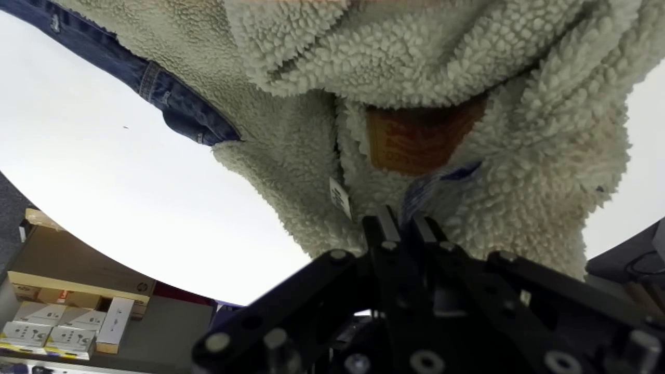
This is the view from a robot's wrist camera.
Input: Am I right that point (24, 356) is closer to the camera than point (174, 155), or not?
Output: no
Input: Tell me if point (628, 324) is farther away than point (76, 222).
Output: no
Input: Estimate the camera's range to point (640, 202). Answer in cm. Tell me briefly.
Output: Its depth is about 67.9 cm.
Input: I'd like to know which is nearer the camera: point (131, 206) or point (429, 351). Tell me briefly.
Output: The closer one is point (429, 351).
